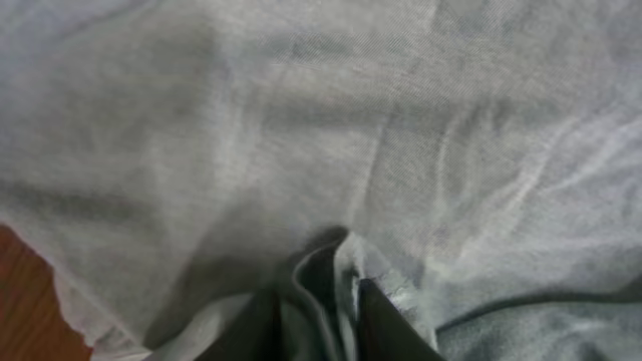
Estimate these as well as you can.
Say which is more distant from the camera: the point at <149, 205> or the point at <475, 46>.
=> point at <149, 205>
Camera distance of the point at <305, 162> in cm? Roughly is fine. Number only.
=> 10
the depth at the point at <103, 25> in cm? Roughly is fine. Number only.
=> 9
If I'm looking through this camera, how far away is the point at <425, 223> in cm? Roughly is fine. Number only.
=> 10
